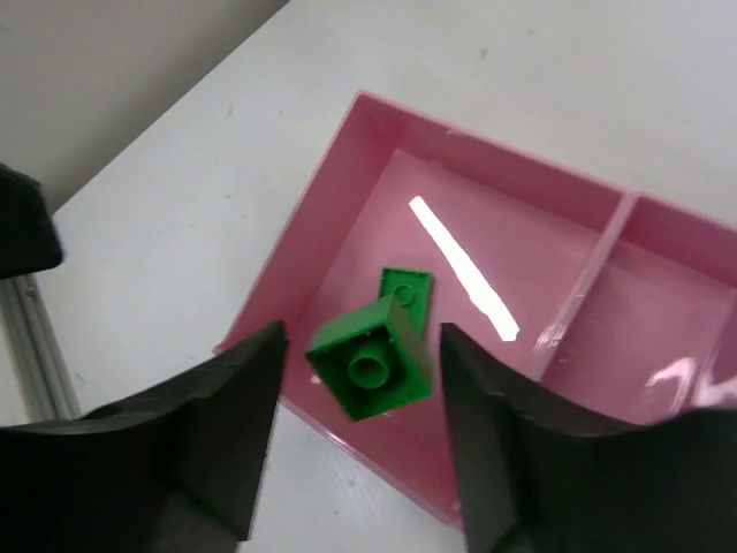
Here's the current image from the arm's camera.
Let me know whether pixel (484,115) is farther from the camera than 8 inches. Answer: Yep
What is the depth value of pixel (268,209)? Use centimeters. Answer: ~34 centimeters
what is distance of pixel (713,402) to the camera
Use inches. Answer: ~9 inches
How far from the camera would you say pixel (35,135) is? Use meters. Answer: ~0.37 meters
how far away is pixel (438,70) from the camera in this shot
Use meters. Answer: ~0.32 meters
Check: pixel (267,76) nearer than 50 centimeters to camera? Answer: Yep
